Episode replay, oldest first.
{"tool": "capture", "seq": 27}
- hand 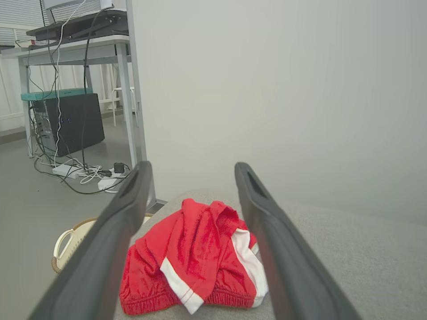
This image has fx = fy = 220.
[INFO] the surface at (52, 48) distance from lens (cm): 105
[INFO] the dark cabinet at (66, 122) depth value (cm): 163
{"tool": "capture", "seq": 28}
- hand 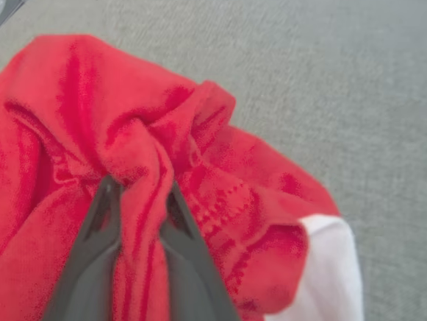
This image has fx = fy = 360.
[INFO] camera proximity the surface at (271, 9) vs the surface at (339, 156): surface at (339, 156)
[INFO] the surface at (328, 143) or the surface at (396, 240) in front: surface at (396, 240)
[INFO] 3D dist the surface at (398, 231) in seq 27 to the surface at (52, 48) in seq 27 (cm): 151
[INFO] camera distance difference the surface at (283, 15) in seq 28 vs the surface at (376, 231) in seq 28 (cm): 7
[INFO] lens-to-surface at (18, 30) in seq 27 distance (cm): 194
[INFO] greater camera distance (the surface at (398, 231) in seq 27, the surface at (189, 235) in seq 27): surface at (398, 231) in seq 27
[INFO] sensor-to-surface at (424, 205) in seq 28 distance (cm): 15
